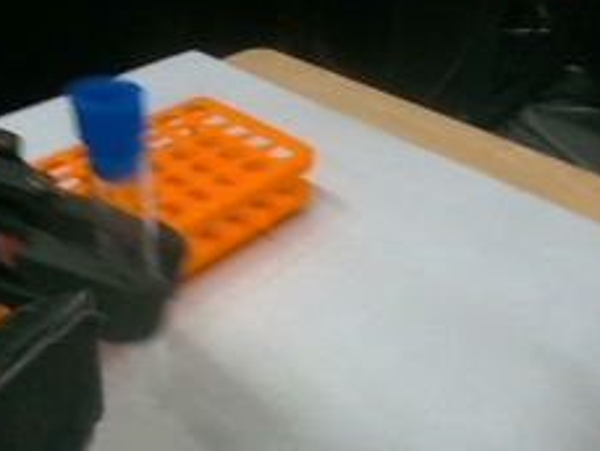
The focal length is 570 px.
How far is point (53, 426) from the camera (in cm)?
7.4
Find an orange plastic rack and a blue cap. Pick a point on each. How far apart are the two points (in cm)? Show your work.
Orange plastic rack: at (229, 166), depth ~ 36.1 cm
Blue cap: at (106, 98), depth ~ 12.2 cm
Gap across the image ~ 3.5 cm
Depth gap = 36.1 - 12.2 = 23.9 cm
Total distance = sqrt(gap across the image**2 + depth gap**2) = sqrt(3.5**2 + 23.9**2) = 24.2 cm
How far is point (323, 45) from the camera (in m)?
1.598
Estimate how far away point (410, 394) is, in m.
0.289
